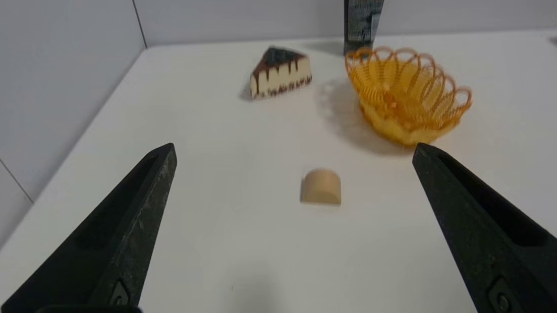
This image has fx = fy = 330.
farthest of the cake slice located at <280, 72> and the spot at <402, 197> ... cake slice located at <280, 72>
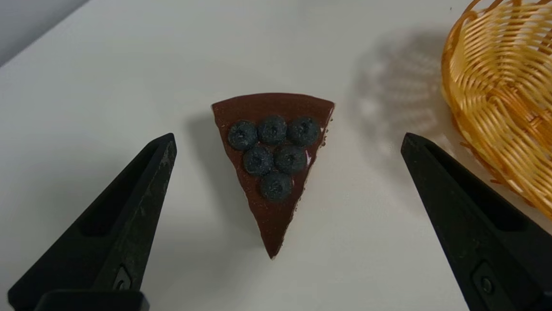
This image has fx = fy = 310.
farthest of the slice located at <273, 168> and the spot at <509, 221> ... slice located at <273, 168>
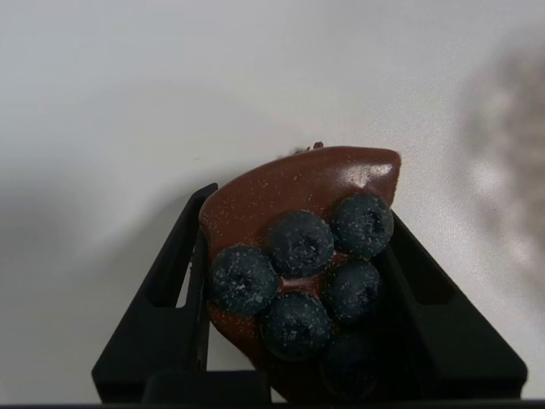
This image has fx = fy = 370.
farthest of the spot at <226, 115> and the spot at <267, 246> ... spot at <226, 115>
